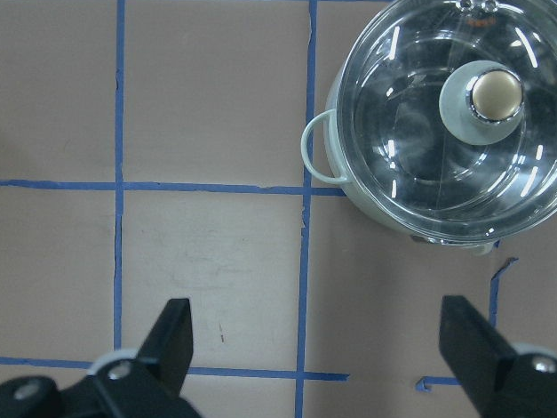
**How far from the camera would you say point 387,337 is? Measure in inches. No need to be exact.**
20

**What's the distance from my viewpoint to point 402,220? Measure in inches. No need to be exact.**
15

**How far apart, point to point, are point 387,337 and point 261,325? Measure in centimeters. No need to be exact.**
16

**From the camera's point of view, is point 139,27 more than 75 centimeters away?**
No

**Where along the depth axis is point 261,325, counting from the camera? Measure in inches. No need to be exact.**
21

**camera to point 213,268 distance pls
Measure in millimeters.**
527

